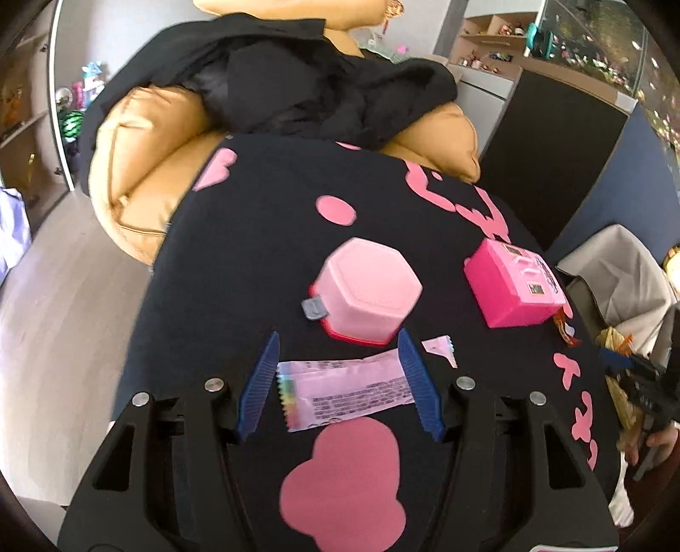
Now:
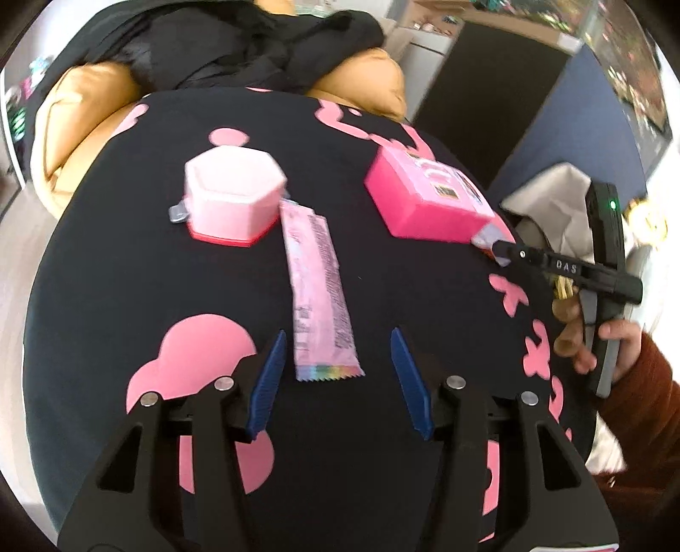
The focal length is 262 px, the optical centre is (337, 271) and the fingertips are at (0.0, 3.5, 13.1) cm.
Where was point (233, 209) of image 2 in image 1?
[378, 318]
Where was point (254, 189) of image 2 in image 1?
[402, 301]
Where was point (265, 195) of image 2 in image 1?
[411, 308]
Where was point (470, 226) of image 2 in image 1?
[546, 313]
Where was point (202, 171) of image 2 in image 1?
[346, 274]
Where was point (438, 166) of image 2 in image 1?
[528, 261]
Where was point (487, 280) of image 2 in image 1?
[552, 359]
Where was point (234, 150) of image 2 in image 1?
[369, 249]
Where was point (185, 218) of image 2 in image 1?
[321, 317]
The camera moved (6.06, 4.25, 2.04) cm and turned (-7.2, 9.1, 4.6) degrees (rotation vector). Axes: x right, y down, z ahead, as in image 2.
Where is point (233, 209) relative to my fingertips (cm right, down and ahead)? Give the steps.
Match in image 1: (378, 318)
Lens distortion: too large to triangulate
Depth ≈ 13.2 cm
Right of the camera ≈ -5.7 cm
Down from the camera ≈ -3.4 cm
From the fingertips = (right, down, depth) - fingertips = (-5.7, -3.4, 13.2) - (0.0, 3.5, 13.1) = (-5.7, -6.9, 0.1) cm
Is that point where the fingertips would close? no
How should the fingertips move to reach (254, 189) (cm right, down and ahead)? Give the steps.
Match in image 1: (402, 301)
Lens distortion: too large to triangulate
Depth ≈ 13.8 cm
Right of the camera ≈ -4.7 cm
Down from the camera ≈ -4.7 cm
From the fingertips = (right, down, depth) - fingertips = (-4.7, -4.7, 13.8) - (0.0, 3.5, 13.1) = (-4.7, -8.2, 0.7) cm
Is that point where the fingertips would close? no
